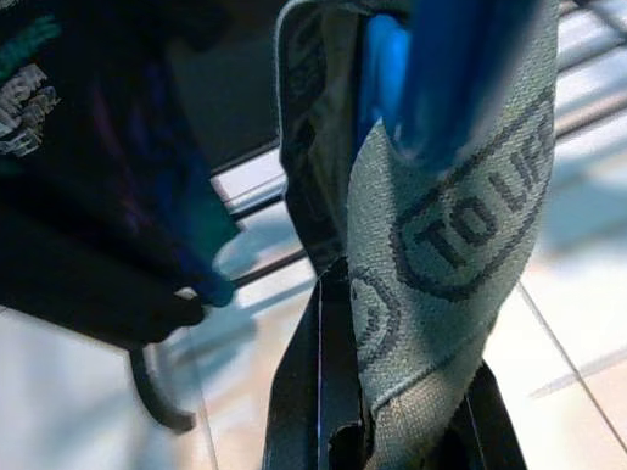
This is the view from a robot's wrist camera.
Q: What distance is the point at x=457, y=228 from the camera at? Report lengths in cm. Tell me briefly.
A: In this image, the depth of the point at x=457, y=228 is roughly 6.3 cm.
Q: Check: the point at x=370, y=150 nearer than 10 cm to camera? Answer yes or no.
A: Yes
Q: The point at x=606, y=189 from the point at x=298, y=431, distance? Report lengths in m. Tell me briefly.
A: The 3D distance between the point at x=606, y=189 and the point at x=298, y=431 comes to 0.900 m.
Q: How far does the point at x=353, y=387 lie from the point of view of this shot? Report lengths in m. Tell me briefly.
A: The distance from the camera to the point at x=353, y=387 is 0.067 m.
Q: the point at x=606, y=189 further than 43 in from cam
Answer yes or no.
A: No
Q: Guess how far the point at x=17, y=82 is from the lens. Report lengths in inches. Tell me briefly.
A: Relative to the camera, the point at x=17, y=82 sits at a depth of 17.3 in.
